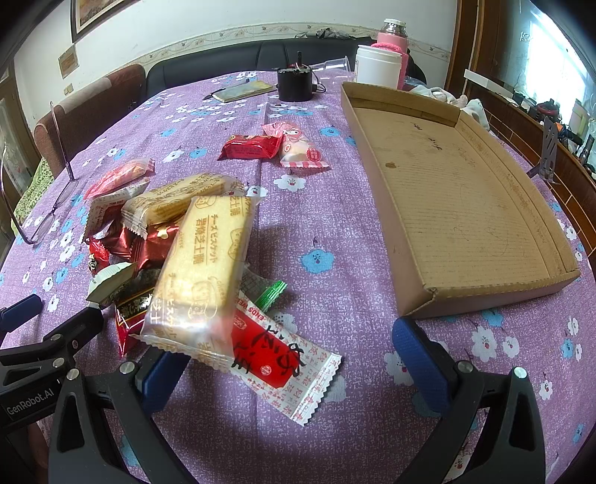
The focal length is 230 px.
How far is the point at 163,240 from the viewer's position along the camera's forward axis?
115 mm

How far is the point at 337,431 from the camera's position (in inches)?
3.14

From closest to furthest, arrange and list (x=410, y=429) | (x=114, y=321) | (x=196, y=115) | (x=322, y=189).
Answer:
(x=410, y=429) → (x=114, y=321) → (x=322, y=189) → (x=196, y=115)

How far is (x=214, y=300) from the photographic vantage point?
8.5 cm

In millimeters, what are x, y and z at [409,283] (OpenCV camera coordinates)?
(54, 16, 98)

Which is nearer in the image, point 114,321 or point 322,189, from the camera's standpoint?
point 114,321

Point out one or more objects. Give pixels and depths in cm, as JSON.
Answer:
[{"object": "red packet", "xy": [249, 147], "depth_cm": 19.1}, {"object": "red-and-white packet", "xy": [283, 357], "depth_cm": 9.9}, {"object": "empty cardboard tray", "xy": [447, 209], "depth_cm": 15.8}, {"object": "long yellow biscuit packet", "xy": [205, 261], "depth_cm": 9.6}, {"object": "black pot", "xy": [296, 84], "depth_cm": 29.4}, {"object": "white jar", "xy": [376, 67], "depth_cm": 28.0}]

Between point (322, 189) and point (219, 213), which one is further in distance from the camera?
point (322, 189)

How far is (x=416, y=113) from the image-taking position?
268mm

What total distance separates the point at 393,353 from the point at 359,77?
0.426 m

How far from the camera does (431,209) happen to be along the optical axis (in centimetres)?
15.7

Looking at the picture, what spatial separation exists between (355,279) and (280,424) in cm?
8.9

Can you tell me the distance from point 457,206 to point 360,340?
14.5cm

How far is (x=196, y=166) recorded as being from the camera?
0.668 feet

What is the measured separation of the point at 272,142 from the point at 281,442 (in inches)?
8.67

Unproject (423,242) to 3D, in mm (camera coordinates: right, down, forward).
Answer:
(86, -6, 139)

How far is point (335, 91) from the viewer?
1.136 feet

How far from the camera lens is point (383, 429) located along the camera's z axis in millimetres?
78
